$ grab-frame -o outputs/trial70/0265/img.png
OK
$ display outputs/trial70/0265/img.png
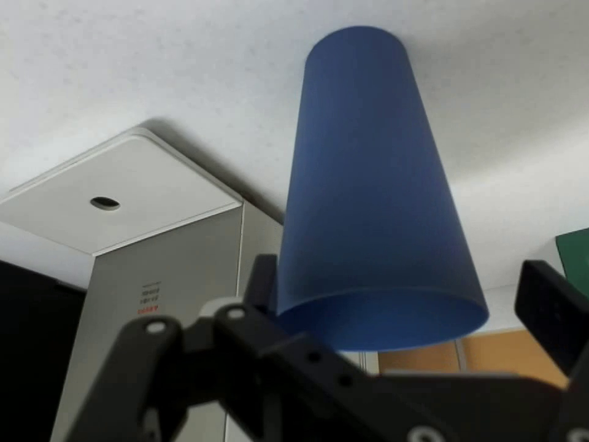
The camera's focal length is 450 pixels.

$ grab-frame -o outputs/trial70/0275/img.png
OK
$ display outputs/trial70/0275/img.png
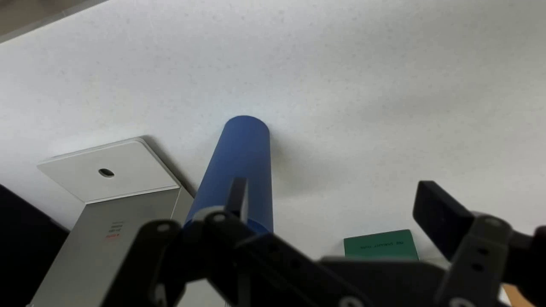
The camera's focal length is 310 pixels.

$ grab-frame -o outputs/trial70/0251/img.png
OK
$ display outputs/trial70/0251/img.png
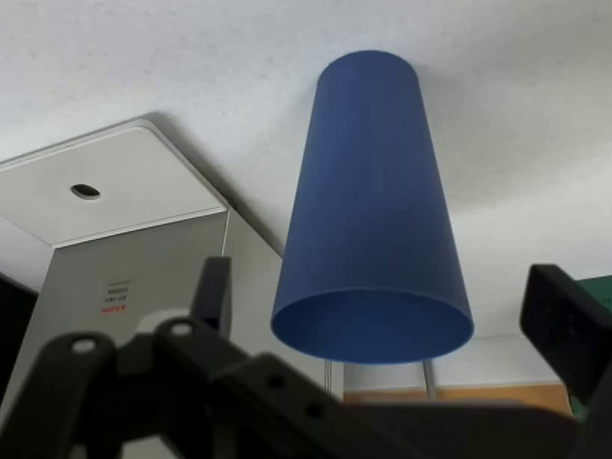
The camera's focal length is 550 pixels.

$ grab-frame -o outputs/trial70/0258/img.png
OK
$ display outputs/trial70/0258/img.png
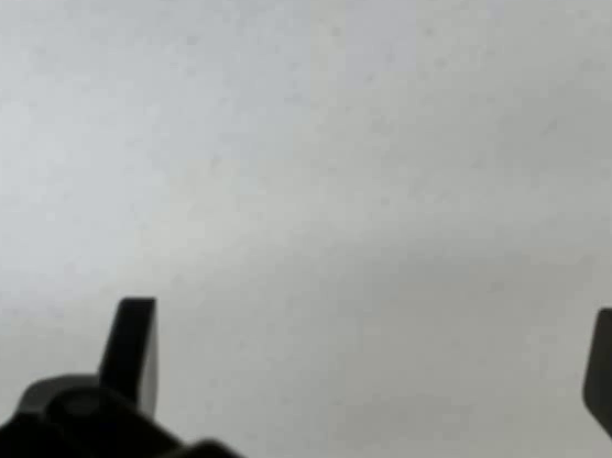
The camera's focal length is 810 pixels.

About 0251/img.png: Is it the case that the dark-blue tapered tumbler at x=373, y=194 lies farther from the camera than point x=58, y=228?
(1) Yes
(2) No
(2)
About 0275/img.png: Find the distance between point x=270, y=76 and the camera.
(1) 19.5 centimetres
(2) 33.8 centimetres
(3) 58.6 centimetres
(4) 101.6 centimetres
(2)
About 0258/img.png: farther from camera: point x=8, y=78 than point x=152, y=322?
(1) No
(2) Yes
(2)
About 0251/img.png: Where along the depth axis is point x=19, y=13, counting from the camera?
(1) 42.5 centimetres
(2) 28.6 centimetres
(2)
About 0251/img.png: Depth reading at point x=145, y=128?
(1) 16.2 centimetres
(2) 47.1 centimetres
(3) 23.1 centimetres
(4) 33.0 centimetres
(4)
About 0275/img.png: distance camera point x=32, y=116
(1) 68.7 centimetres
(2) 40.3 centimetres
(2)
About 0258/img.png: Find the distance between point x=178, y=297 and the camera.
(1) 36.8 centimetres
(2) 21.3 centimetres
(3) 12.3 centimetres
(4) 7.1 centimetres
(1)
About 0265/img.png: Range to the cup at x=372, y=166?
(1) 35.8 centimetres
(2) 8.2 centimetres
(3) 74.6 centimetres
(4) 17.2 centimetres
(4)
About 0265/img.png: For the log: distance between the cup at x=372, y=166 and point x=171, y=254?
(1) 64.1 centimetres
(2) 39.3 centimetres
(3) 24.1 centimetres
(3)
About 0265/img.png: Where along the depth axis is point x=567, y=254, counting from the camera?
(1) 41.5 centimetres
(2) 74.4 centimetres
(1)
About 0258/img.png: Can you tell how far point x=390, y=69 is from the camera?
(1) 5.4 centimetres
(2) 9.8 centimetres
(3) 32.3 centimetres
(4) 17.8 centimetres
(3)
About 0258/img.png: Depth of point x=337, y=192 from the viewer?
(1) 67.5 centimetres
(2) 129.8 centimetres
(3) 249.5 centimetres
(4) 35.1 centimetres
(4)
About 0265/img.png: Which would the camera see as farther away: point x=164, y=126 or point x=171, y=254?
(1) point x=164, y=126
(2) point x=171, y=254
(2)
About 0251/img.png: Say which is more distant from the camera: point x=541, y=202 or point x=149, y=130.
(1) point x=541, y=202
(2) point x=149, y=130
(1)
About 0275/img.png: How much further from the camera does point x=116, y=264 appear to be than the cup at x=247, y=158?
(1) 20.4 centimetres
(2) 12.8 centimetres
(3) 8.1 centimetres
(3)
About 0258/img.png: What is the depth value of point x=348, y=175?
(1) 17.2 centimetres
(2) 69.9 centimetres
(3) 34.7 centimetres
(3)
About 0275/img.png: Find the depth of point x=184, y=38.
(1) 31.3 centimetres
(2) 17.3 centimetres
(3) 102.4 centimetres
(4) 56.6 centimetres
(1)
